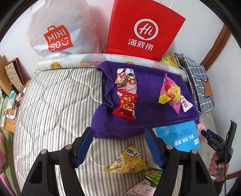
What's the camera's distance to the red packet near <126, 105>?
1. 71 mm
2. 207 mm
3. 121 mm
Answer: 2. 207 mm
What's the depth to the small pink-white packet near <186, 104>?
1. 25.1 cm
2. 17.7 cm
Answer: 1. 25.1 cm
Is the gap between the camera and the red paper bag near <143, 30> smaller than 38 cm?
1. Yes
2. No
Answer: 1. Yes
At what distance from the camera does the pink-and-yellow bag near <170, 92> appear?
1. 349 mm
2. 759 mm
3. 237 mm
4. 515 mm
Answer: 3. 237 mm
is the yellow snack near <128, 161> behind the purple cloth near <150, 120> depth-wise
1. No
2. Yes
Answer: 1. No
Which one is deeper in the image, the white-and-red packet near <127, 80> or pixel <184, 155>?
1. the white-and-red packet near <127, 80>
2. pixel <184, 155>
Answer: 1. the white-and-red packet near <127, 80>
